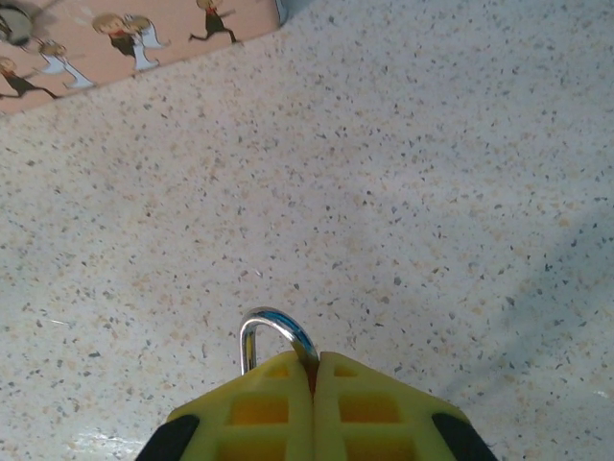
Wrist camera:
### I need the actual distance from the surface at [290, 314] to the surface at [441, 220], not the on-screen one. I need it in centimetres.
The distance is about 8 centimetres.

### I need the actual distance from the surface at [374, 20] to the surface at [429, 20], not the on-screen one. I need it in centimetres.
The distance is about 3 centimetres.

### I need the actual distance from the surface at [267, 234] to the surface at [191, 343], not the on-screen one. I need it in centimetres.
The distance is about 6 centimetres.

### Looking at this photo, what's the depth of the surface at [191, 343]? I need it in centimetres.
Somewhere near 18 centimetres.

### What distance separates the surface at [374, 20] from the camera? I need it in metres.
Approximately 0.20 metres.

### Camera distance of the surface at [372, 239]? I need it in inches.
Roughly 7 inches from the viewpoint.

